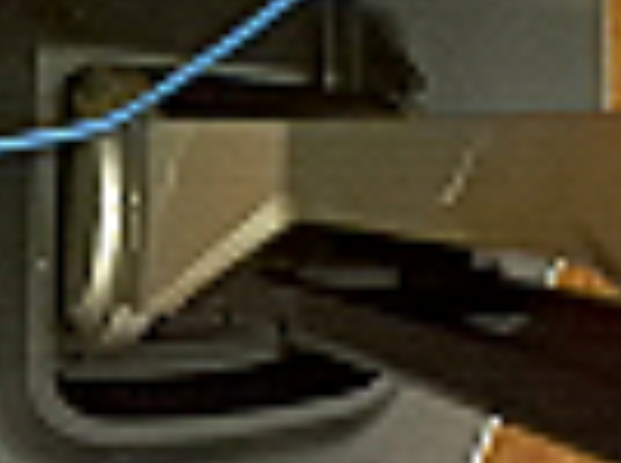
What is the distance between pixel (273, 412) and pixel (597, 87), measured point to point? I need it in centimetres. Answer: 35.9
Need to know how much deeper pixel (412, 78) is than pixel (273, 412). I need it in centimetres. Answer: 10.8
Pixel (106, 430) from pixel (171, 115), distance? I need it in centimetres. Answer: 14.6
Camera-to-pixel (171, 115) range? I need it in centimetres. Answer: 36.1
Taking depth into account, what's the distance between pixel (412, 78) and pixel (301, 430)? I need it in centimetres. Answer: 23.1
